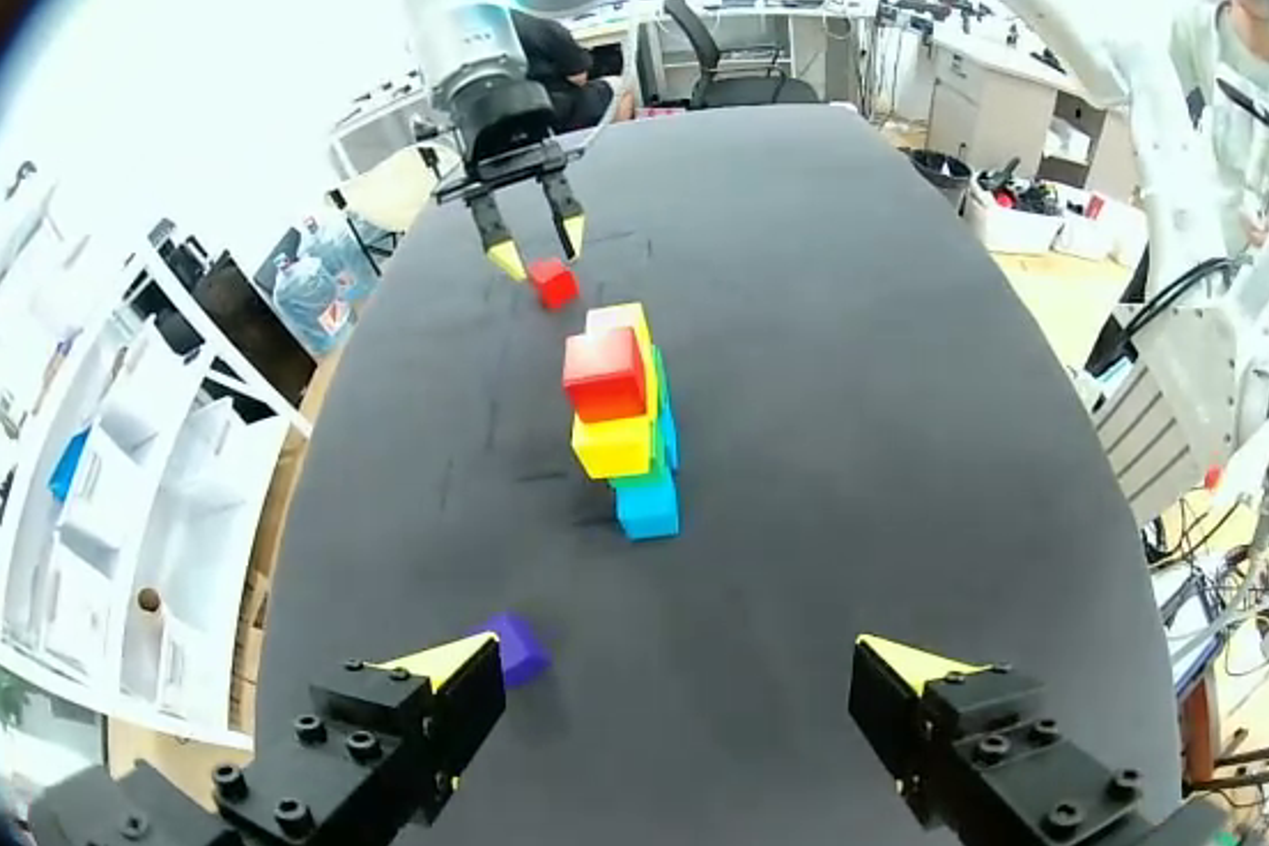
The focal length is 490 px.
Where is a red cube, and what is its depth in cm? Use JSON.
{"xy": [603, 380], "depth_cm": 19.8}
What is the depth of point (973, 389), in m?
0.306
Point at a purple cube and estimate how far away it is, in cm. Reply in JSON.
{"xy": [523, 656], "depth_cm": 22.9}
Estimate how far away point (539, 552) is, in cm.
28.9
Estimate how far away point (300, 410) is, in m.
1.567
